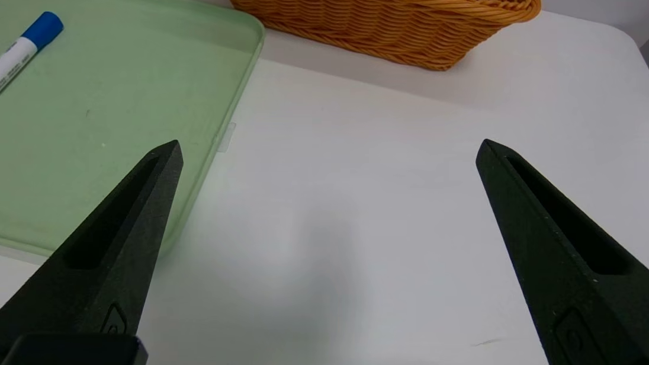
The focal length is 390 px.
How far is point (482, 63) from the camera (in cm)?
38.9
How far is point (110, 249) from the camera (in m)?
0.074
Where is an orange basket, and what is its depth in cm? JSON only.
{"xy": [351, 7], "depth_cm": 32.2}
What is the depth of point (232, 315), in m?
0.221
